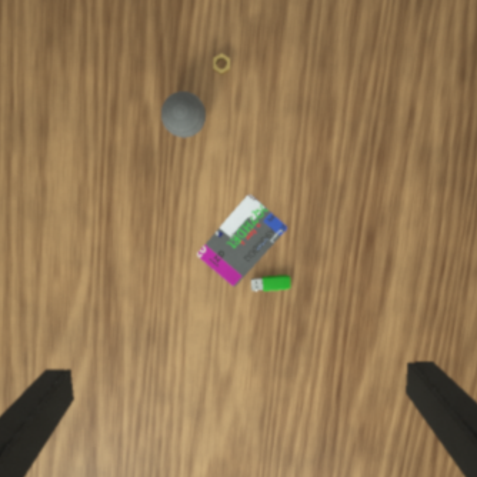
**Question:** With a tolerance of 2 inches, is the gripper pointed at point 250,79? True or false?
**Answer:** false

**Question:** What's the approach-axis offset to the card from the fingertips?
**Answer:** 11.5 inches in the pointing direction.

**Question:** Homework: given the wrist camera view, must the robot's hand move up or down to point directly at the ball?
**Answer:** Up from the camera's view.

**Question:** Robot, how far forward along the gripper's pointing direction is the nut from your fingertips?
**Answer:** That'd be 11.6 inches.

**Question:** Is the ball left or right of the gripper, and by how much?
**Answer:** 1.9 inches left to line up with the ball.

**Question:** Operator question: is the USB stick to the gripper's left in this view? True or false?
**Answer:** false

